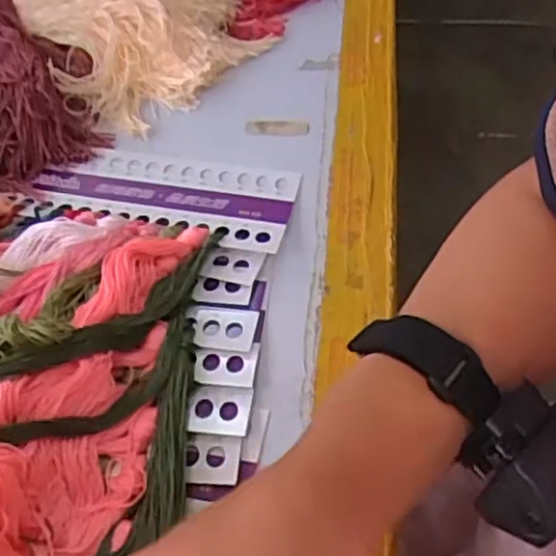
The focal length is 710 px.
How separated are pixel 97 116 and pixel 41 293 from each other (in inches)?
7.20

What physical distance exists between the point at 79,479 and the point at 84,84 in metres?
0.326

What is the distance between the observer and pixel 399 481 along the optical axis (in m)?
0.286

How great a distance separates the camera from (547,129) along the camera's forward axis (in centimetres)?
33.6

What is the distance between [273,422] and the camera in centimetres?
38.5

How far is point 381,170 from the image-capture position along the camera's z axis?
49.7 centimetres

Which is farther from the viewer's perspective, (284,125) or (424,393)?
(284,125)

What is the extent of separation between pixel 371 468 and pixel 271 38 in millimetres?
432

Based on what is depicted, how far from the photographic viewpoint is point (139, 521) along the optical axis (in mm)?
343

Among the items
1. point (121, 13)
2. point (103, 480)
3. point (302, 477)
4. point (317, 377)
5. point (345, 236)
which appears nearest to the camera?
point (302, 477)

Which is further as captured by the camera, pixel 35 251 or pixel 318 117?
pixel 318 117

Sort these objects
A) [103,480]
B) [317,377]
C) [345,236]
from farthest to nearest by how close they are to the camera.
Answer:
[345,236]
[317,377]
[103,480]

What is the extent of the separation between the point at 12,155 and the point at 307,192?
207mm

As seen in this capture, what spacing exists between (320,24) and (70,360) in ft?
1.326

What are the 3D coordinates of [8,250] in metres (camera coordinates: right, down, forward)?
(-0.165, -0.017, 0.440)

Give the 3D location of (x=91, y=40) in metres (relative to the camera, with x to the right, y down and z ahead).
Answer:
(-0.157, -0.200, 0.592)

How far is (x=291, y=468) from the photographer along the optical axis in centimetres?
26.9

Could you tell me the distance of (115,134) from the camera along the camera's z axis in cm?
53.4

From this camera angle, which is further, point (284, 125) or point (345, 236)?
point (284, 125)

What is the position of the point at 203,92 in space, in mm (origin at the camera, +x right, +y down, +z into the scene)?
(-59, -148, 561)

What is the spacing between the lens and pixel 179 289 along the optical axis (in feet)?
1.375

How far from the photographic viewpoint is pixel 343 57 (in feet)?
1.951

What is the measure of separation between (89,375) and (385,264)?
0.620ft
